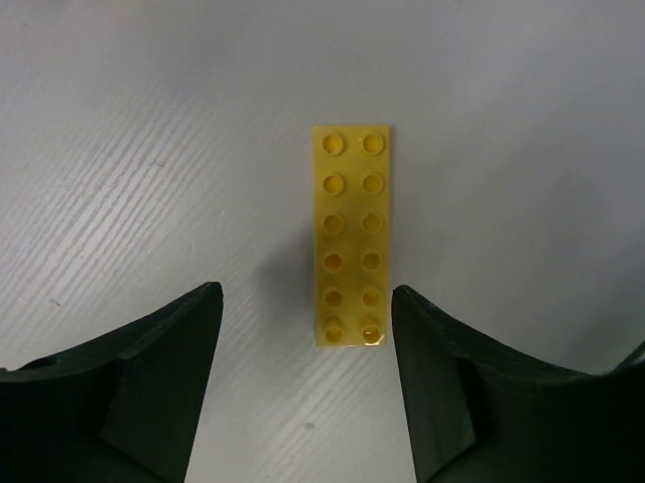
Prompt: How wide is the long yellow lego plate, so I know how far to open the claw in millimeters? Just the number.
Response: 31

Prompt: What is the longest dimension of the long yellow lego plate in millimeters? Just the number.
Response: 94

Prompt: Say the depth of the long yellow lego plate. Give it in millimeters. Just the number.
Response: 167

